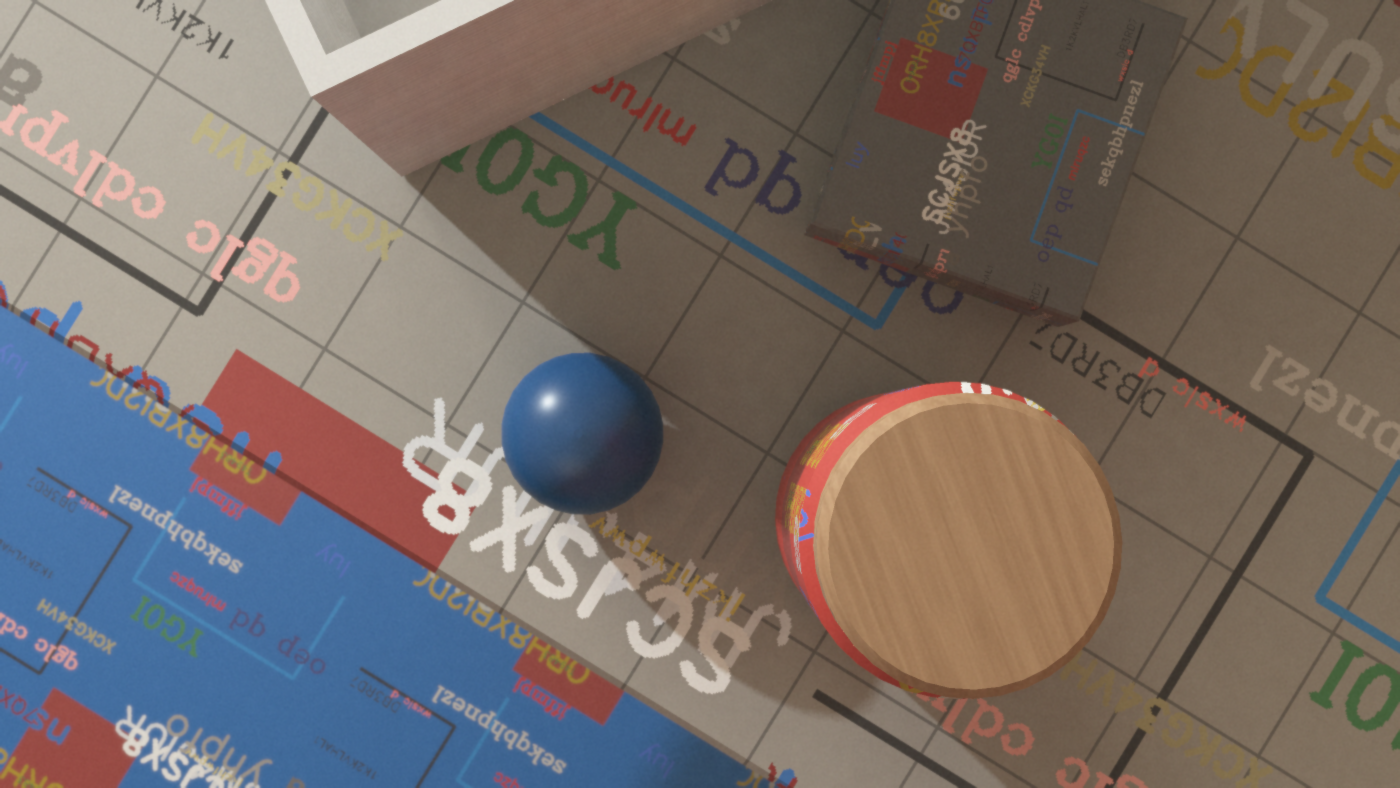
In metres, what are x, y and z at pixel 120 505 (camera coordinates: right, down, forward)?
(-0.332, 0.064, 1.129)

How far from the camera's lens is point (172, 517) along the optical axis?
3.704 ft

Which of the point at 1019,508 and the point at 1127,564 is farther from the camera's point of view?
the point at 1127,564

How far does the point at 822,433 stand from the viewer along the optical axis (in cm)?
44.2

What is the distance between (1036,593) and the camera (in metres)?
0.369

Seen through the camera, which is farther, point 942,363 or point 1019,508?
point 942,363

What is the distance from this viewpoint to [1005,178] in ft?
1.562

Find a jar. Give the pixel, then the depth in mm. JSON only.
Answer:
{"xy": [951, 538], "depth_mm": 369}

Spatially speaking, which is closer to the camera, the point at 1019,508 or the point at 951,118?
the point at 1019,508

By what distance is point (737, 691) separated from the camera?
1.648 feet

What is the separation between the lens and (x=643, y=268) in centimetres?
50.4

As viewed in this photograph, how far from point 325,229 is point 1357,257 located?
0.264 meters

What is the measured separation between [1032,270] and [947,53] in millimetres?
56

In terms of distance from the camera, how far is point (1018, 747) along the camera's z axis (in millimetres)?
502

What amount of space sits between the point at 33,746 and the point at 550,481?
0.765 meters

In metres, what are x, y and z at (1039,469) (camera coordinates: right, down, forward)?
(0.064, 0.014, 0.369)

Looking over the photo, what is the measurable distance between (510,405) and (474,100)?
0.074m

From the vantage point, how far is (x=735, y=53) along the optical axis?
1.658ft
